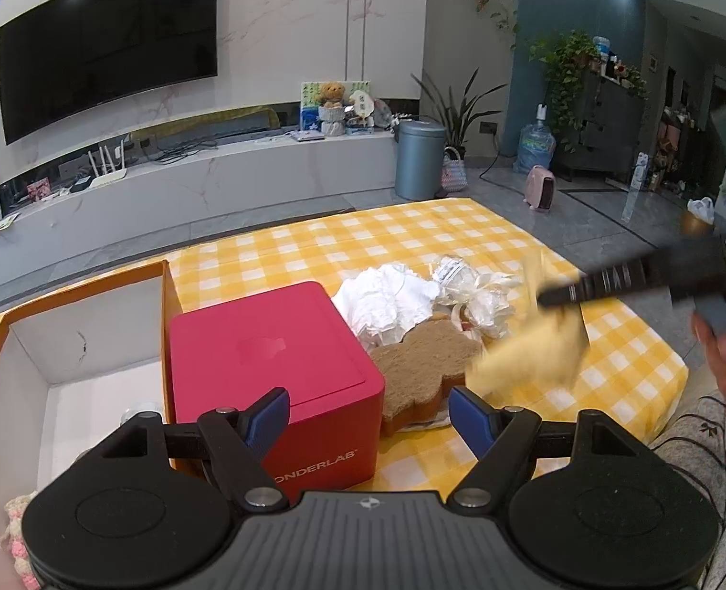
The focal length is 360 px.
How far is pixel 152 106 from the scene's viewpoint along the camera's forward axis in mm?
1363

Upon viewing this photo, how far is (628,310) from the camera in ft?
1.388

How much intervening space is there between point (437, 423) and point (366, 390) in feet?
0.449

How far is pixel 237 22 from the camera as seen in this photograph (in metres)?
1.288

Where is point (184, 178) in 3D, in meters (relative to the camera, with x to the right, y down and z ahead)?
(-0.825, -0.546, 1.445)

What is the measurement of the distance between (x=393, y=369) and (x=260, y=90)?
177.7 cm

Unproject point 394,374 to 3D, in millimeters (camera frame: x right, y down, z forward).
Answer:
(25, 65, 285)

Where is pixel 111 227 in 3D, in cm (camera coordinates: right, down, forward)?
(-120.7, -33.6, 138.6)

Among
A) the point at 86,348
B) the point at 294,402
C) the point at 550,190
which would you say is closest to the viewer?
the point at 294,402

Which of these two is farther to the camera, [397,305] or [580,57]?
[580,57]

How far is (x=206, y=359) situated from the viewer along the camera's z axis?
197 millimetres

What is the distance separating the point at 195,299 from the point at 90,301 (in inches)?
6.60

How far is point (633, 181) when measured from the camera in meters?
2.571

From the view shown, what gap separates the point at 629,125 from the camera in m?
2.309

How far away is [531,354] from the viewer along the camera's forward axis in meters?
0.219

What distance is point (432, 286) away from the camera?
34.0 centimetres

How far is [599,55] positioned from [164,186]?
10.079 ft

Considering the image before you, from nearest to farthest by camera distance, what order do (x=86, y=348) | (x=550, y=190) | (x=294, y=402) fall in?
(x=294, y=402), (x=86, y=348), (x=550, y=190)

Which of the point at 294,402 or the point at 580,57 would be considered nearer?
the point at 294,402

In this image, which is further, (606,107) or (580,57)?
(606,107)

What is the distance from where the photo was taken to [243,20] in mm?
1293

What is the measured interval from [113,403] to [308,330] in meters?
0.240

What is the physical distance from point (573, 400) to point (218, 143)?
6.116 feet
